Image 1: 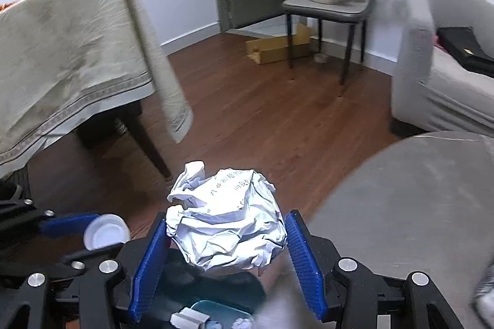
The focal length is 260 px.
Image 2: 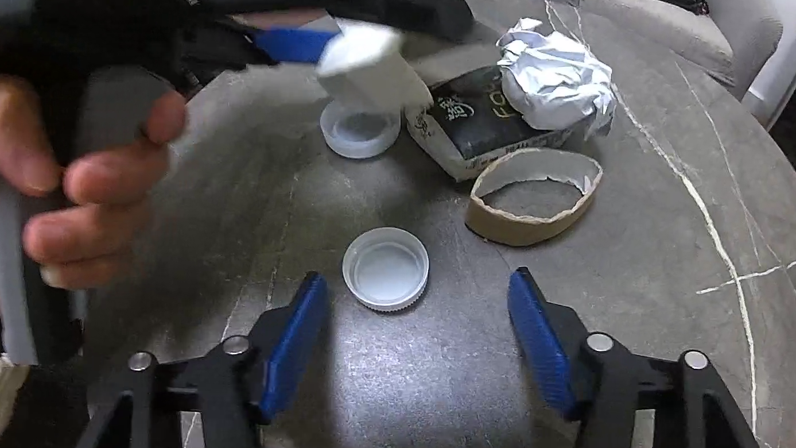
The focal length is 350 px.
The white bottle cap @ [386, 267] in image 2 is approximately 0.03 m in width.
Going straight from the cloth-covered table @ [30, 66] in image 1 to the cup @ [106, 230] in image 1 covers 0.35 m.
